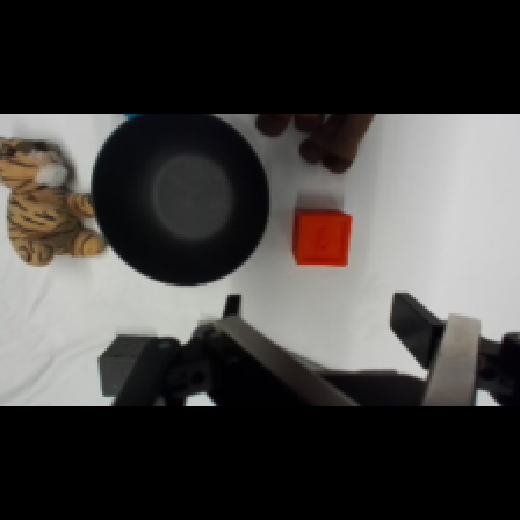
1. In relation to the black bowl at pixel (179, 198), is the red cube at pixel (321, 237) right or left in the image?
right
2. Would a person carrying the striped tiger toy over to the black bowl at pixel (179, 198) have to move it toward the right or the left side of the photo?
right
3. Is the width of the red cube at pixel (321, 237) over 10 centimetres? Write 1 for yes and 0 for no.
0
